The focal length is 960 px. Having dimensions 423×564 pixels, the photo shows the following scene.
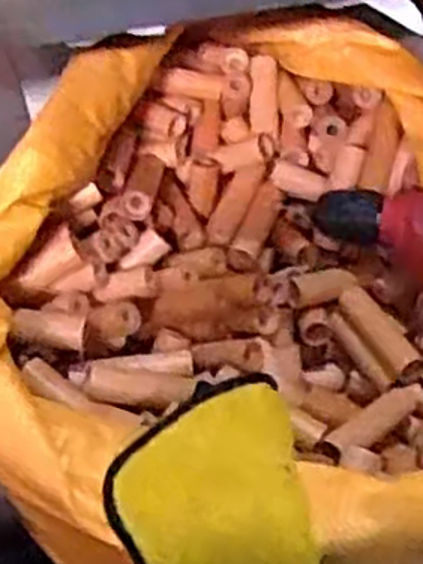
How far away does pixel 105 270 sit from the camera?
26.38 inches

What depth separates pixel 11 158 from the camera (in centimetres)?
60.6

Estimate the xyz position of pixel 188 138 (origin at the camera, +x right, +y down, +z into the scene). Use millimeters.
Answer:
(-18, -114, 766)

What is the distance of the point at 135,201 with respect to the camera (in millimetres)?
698

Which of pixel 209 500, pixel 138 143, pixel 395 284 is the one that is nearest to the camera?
pixel 209 500

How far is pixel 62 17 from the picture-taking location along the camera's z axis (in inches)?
22.32

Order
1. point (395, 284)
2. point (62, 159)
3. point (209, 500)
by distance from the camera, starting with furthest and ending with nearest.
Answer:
1. point (395, 284)
2. point (62, 159)
3. point (209, 500)

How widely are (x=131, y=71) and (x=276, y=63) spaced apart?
0.142 meters

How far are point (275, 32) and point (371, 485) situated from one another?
1.227 ft

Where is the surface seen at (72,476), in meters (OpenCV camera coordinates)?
(-0.076, 0.106, 0.550)

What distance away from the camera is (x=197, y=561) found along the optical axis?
523 millimetres

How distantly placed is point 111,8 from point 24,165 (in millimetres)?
114

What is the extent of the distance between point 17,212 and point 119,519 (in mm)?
195

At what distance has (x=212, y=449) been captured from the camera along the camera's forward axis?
20.86 inches

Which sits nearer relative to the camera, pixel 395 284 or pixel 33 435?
pixel 33 435

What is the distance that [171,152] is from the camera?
76.5cm

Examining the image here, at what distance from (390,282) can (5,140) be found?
28.5 centimetres

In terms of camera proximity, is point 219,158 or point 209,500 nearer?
point 209,500

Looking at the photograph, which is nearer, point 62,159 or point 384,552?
point 384,552

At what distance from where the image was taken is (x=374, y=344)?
2.248ft

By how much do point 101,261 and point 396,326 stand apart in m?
0.211

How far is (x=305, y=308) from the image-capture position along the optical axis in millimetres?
695

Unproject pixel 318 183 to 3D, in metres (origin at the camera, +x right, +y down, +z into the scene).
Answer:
(0.083, -0.076, 0.739)
